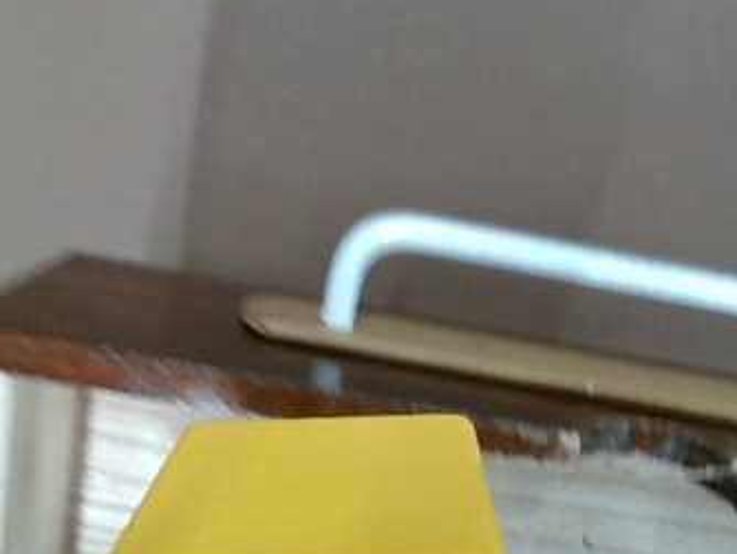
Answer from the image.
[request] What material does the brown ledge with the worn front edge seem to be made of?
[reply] Wood
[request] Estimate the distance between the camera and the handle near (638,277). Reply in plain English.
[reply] Relative to the camera, the handle near (638,277) sits at a depth of 20.8 centimetres.
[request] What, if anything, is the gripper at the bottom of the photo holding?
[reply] Nothing
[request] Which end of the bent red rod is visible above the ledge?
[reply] The left end, but the rod is white
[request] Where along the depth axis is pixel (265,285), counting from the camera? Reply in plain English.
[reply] The distance between the lens and pixel (265,285) is 36.2 centimetres.
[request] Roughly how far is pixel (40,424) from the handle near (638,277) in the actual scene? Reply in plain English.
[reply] Measured point to point, pixel (40,424) and the handle near (638,277) are 15.7 centimetres apart.
